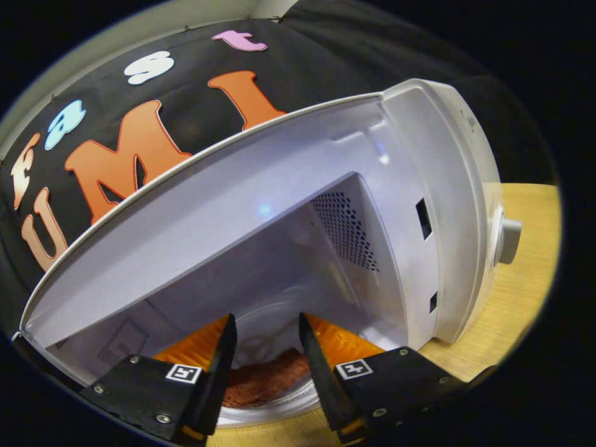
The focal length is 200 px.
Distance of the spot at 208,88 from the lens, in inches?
Its depth is about 16.5 inches.

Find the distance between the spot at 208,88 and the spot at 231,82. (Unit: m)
Looks like 0.077 meters.

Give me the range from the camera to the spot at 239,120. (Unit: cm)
Maybe 46.7 centimeters.

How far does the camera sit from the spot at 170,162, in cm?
That's 40.7 centimeters.

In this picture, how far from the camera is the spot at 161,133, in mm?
The camera is 385 millimeters from the spot at 161,133.

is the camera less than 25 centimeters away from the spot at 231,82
no

